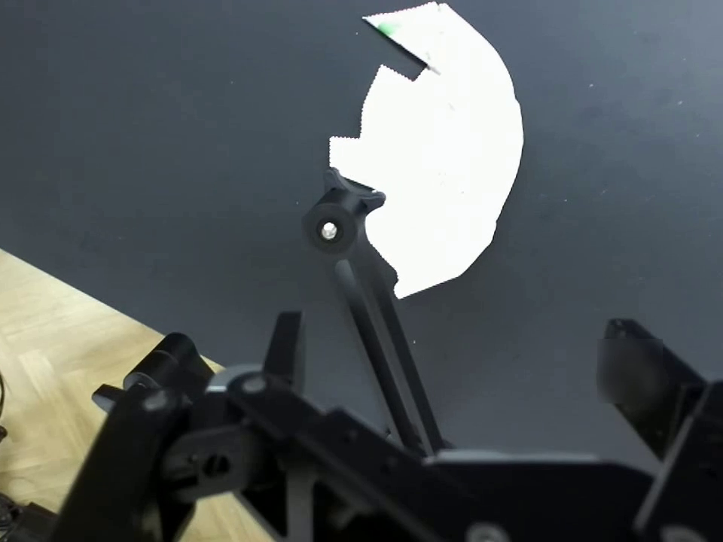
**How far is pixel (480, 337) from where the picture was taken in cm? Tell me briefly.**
50.8 centimetres.

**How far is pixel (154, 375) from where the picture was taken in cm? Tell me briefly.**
34.1 centimetres.

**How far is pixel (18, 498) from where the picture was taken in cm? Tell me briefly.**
177.8 centimetres.

